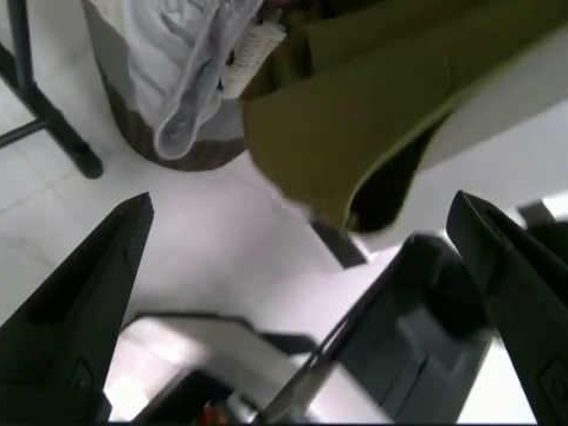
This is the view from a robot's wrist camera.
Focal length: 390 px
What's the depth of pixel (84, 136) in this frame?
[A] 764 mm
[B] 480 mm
[A]

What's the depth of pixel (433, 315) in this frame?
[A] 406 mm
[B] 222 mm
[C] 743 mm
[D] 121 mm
[A]

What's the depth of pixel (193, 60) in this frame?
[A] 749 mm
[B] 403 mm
[B]

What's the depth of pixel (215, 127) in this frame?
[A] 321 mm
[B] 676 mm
[B]

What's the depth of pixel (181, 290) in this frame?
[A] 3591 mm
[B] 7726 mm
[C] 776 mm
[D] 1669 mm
[C]

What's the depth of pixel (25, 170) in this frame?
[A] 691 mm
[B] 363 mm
[A]

